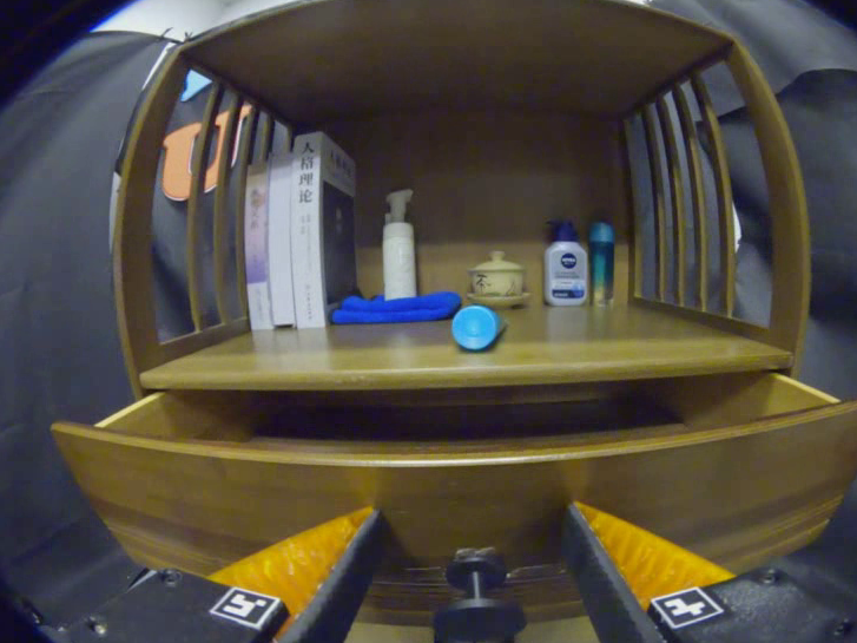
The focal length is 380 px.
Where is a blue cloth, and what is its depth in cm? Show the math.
Pixel: (422, 308)
Edges: (333, 311), (460, 305)
Span in pixels = sqrt((460 - 333)^2 + (311 - 305)^2) = 127 px
Physical span ≈ 14.7 cm
Distance from the camera = focal length * physical span / span in pixels = 380 * 14.7 / 127 = 44.0 cm
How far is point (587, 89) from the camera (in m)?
0.369
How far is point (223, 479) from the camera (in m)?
0.127
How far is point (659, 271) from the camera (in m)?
0.453
